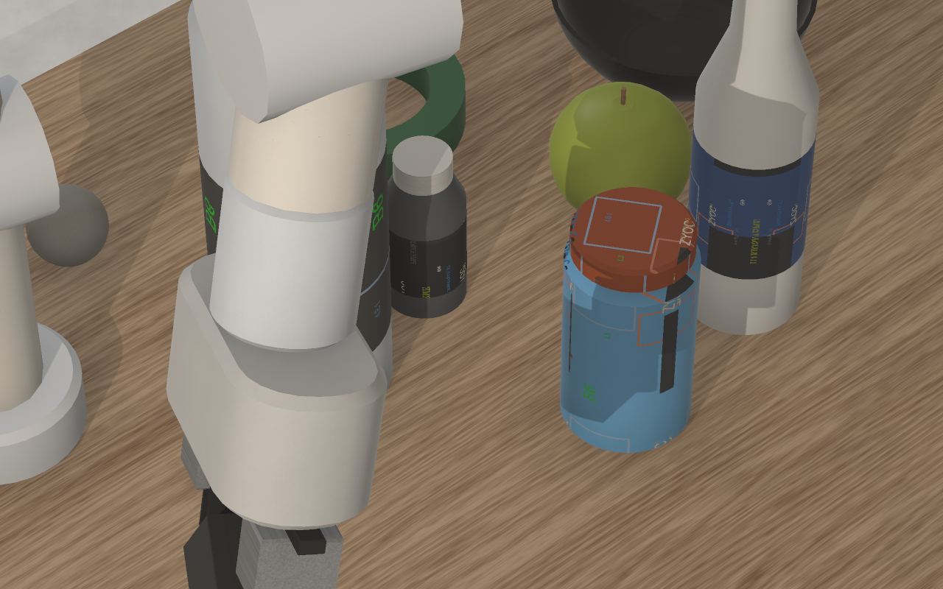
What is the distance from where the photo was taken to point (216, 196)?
147.7cm

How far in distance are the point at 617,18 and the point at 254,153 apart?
70.8 cm

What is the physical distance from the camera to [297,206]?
1100mm

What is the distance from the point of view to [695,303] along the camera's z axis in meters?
1.51

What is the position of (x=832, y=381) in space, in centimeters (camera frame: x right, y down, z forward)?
(18.1, 4.4, 159.4)

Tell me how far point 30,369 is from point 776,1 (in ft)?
1.30

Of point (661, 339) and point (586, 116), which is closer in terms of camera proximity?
point (661, 339)

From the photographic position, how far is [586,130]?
163.1 centimetres

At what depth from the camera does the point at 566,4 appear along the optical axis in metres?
1.75

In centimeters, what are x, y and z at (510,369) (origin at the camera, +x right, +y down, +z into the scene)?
(2.0, 3.8, 160.1)

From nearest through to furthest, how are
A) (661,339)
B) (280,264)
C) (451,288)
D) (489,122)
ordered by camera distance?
(280,264)
(661,339)
(451,288)
(489,122)

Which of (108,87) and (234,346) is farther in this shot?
(108,87)

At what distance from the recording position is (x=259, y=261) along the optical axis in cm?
111.1

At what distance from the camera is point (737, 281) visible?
62.61 inches

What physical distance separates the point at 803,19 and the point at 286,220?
68.7cm

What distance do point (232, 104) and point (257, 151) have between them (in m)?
0.33

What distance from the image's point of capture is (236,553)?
46.47 inches
